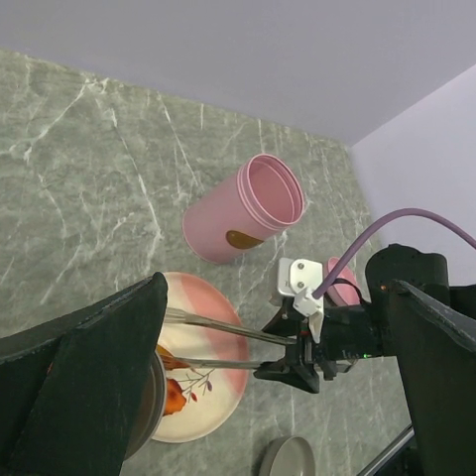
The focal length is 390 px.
> Work out how far the gripper fingertips are from the pink container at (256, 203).
0.347 m
